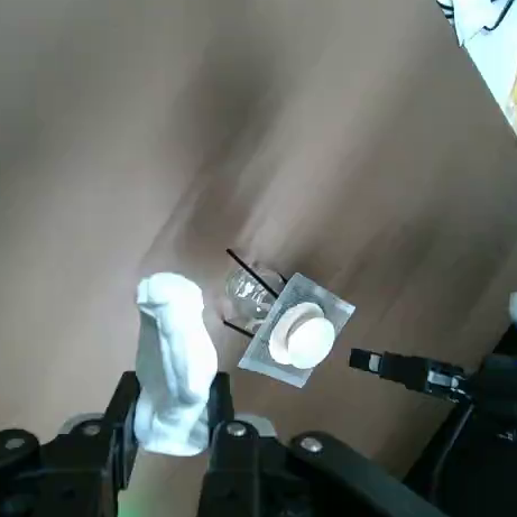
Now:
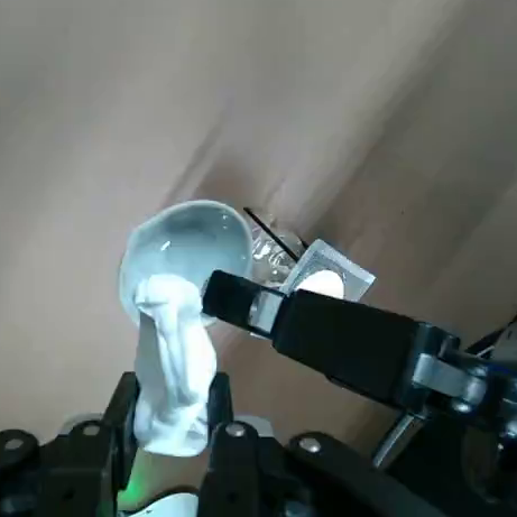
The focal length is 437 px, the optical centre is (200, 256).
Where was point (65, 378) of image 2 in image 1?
[60, 420]
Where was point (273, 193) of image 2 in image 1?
[254, 233]
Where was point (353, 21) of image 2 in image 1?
[317, 79]
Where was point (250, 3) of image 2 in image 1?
[223, 68]
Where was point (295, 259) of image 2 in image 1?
[276, 296]
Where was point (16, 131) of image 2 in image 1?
[13, 187]
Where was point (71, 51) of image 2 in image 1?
[63, 115]
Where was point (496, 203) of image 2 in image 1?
[465, 235]
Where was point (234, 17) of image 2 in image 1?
[210, 80]
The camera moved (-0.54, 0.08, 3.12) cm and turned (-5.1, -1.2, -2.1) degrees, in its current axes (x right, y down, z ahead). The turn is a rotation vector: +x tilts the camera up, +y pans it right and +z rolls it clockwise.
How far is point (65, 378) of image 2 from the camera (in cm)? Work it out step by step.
In image 1: (60, 420)
Lens distortion: small
Corrected for the turn = (60, 420) rotated by (5.1, 1.2, 2.1) degrees = (69, 371)
Disparity in y = 371 - 378 = -7 px, too small to triangulate
Estimated depth ~ 53.3 cm
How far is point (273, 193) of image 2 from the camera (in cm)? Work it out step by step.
In image 1: (254, 233)
Lens distortion: small
Corrected for the turn = (254, 233) rotated by (5.1, 1.2, 2.1) degrees = (265, 196)
Disparity in x = 265 - 273 = -8 px, too small to triangulate
Estimated depth ~ 54.3 cm
